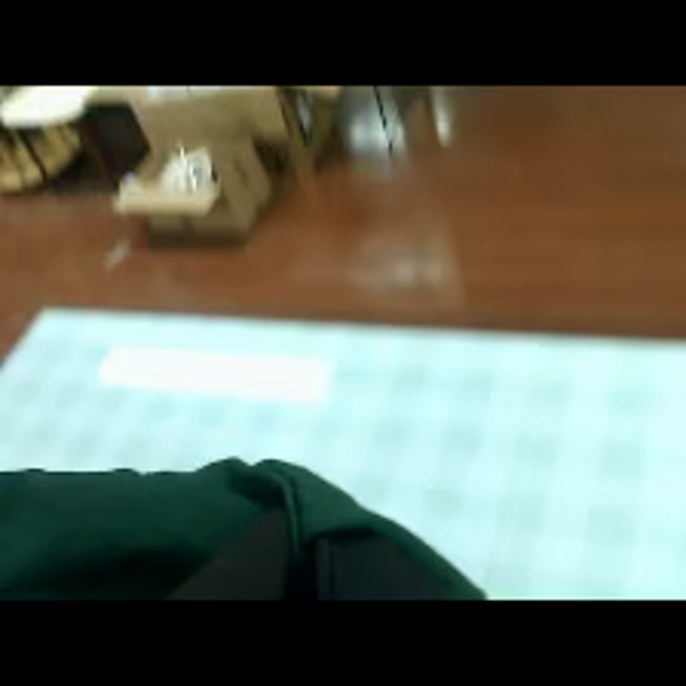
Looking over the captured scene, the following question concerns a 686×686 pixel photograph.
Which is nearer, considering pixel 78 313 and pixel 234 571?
pixel 234 571

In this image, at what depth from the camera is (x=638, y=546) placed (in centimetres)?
60.4

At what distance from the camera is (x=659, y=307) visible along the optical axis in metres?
0.772

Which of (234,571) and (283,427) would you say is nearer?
(234,571)

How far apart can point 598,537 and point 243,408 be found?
408 mm

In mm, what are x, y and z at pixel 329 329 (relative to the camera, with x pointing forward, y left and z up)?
(880, -39, 65)

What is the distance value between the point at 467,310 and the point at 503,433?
0.634 feet

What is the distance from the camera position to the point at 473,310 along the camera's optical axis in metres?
0.847

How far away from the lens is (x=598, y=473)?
0.658 metres

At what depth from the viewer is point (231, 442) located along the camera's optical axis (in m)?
0.809

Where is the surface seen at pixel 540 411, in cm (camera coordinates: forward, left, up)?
(71.9, -24.8, -3.2)

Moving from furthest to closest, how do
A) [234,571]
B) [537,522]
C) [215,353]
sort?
[215,353] → [537,522] → [234,571]

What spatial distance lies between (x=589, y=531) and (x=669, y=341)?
0.240m

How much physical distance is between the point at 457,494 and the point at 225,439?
0.909ft

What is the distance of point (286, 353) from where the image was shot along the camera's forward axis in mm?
872

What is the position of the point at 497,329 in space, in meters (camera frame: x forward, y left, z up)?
(0.818, -0.233, 0.061)

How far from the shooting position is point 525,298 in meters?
0.835

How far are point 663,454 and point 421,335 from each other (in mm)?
289

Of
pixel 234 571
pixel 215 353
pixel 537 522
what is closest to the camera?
pixel 234 571

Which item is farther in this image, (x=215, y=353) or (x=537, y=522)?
(x=215, y=353)

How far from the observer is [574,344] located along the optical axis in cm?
76.0

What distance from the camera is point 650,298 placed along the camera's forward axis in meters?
0.783

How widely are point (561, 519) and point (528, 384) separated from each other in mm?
162
